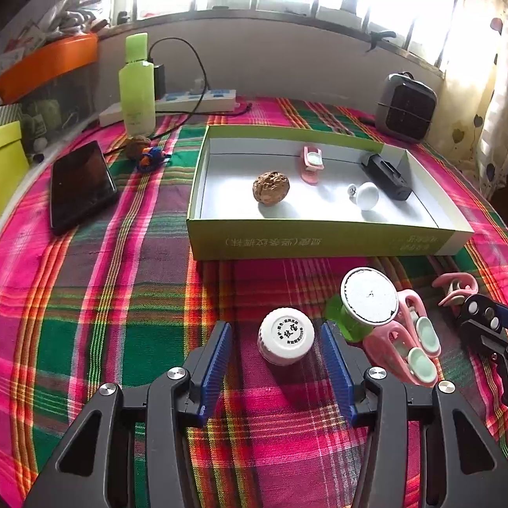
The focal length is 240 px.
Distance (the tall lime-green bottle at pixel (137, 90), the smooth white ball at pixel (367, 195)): 0.302 m
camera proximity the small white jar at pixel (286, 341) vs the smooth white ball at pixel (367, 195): the small white jar
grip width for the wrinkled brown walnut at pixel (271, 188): 0.030 m
